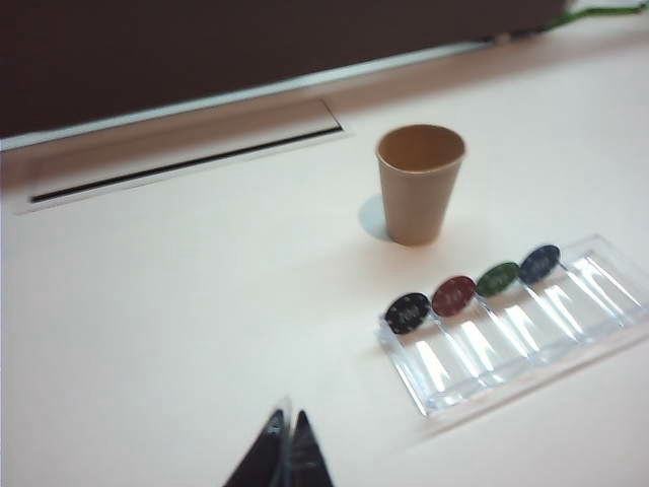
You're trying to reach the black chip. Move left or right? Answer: Right, no doubt.
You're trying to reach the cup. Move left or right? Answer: Right, no doubt.
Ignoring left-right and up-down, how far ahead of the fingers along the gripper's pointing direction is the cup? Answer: 280 millimeters forward.
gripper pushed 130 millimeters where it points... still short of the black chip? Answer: yes
